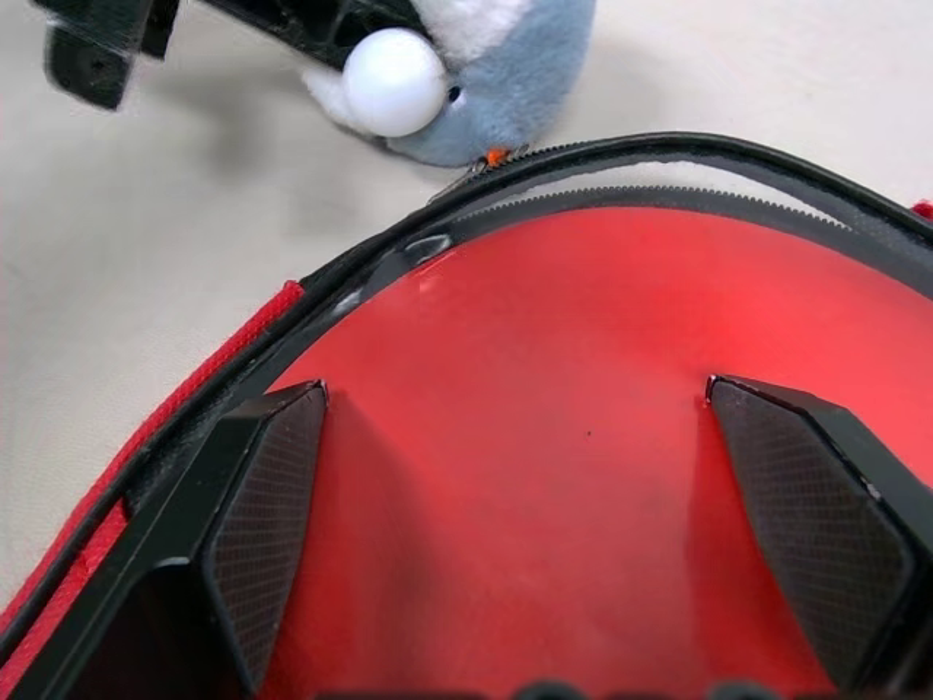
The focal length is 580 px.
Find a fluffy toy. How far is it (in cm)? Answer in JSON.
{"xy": [468, 91], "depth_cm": 14.5}
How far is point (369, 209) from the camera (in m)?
0.148
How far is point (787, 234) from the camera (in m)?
0.126
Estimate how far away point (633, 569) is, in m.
0.089
